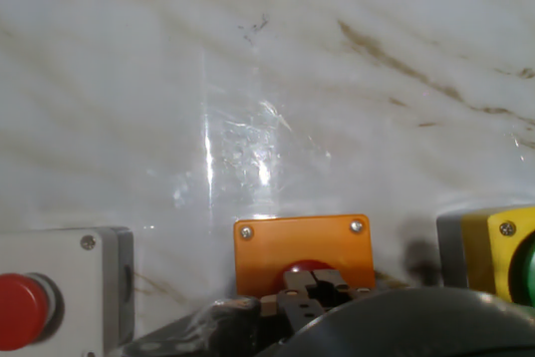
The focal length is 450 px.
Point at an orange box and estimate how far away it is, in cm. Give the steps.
Pixel: (285, 240)
Edge pixels: (236, 259), (371, 251)
Span in the image = sqrt((371 - 236)**2 + (259 - 251)**2) = 135 px
True span ~ 7.1 cm
Depth = focal length * true span / span in the image = 450 * 7.1 / 135 = 23.7 cm
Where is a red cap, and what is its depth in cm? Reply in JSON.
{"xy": [9, 304], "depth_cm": 20.6}
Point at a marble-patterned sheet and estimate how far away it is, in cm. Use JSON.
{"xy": [168, 118], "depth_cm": 30.9}
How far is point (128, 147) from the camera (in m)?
0.308
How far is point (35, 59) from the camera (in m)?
0.314
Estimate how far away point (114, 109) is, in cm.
31.0
